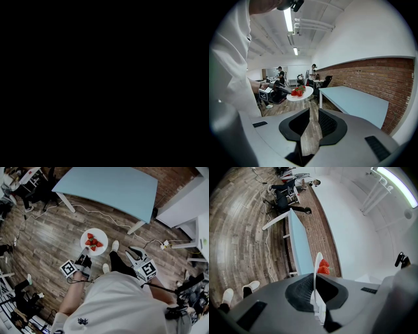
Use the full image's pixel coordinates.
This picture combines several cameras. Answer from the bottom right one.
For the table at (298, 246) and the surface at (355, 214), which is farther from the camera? The surface at (355, 214).
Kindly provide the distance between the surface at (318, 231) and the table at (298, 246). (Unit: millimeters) 885 millimeters.
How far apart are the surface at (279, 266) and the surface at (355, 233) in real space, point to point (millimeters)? 2091 millimeters.
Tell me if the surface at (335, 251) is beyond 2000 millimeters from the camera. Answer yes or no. No.
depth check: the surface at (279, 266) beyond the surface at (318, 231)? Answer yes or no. No.
